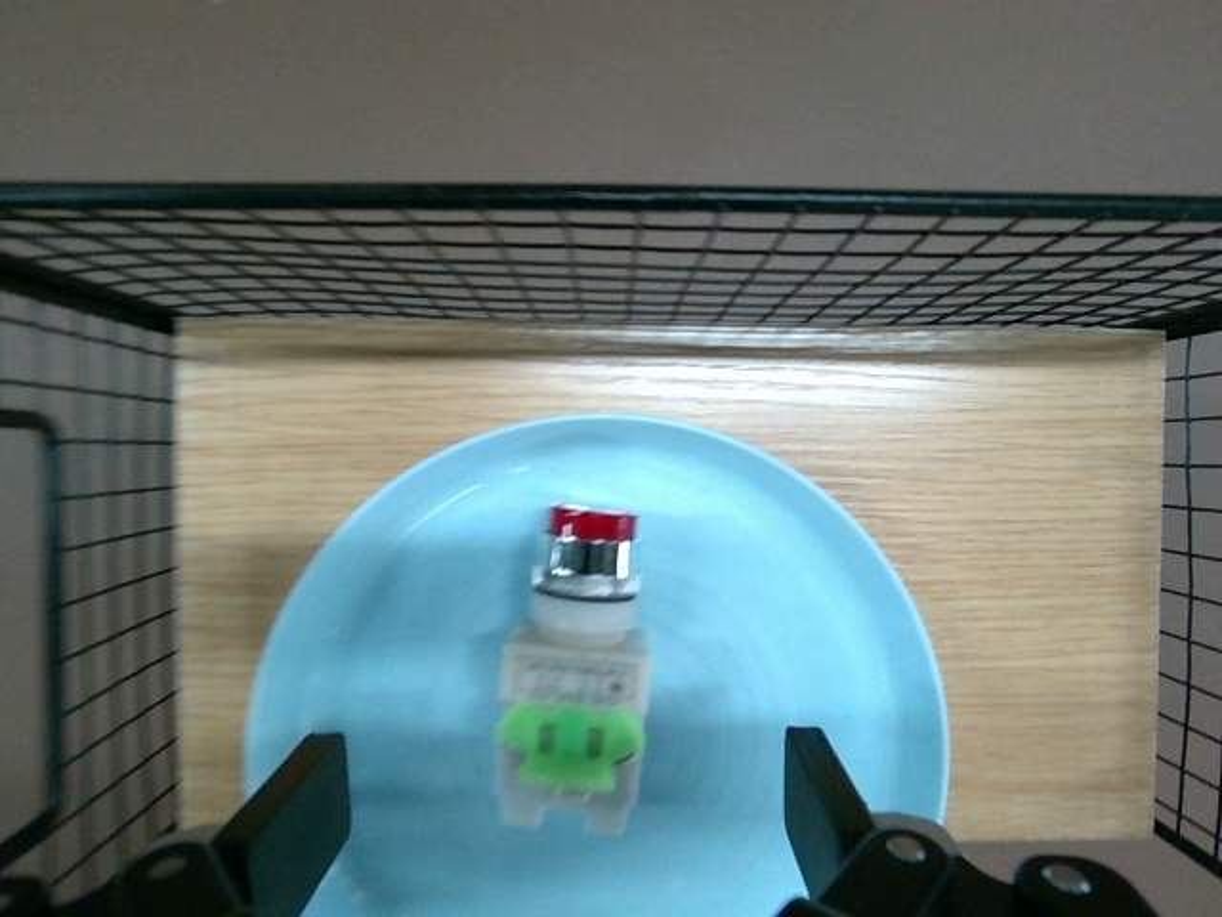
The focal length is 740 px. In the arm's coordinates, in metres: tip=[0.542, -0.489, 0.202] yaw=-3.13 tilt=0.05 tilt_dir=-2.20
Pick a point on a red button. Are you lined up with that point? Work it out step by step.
Red button: at (579, 660)
Where the gripper would land: (572, 717)
Gap right in the image ≈ 0.002 m
Gap up in the image ≈ 0.014 m
Image right, in the arm's axes = (cos(yaw), sin(yaw)) = (cos(-3.13), sin(-3.13)) = (-1.000, -0.012)
Image up, in the arm's axes = (-sin(yaw), cos(yaw)) = (0.012, -1.000)
Move = gap right · image right + gap up · image up = 0.002 · (-1.000, -0.012) + 0.014 · (0.012, -1.000) = (-0.002, -0.014) m
Goal = tip + move = (0.542, -0.489) + (-0.002, -0.014) = (0.540, -0.503) m
Distance to move = √((-0.002)² + (-0.014)²) = 0.014 m
Lined up (within 0.02 m)? 0.014 < 0.02, so yes
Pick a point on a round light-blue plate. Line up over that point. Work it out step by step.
Round light-blue plate: at (785, 610)
Where the gripper would land: (572, 717)
Gap right in the image ≈ 0.059 m
Gap up in the image ≈ 0.019 m
Image right, in the arm's axes = (cos(yaw), sin(yaw)) = (cos(-3.13), sin(-3.13)) = (-1.000, -0.012)
Image up, in the arm's axes = (-sin(yaw), cos(yaw)) = (0.012, -1.000)
Move = gap right · image right + gap up · image up = 0.059 · (-1.000, -0.012) + 0.019 · (0.012, -1.000) = (-0.059, -0.020) m
Goal = tip + move = (0.542, -0.489) + (-0.059, -0.020) = (0.483, -0.509) m
Distance to move = √((-0.059)² + (-0.020)²) = 0.062 m
Lined up already (within 0.02 m)? 0.062 ≥ 0.02, so no
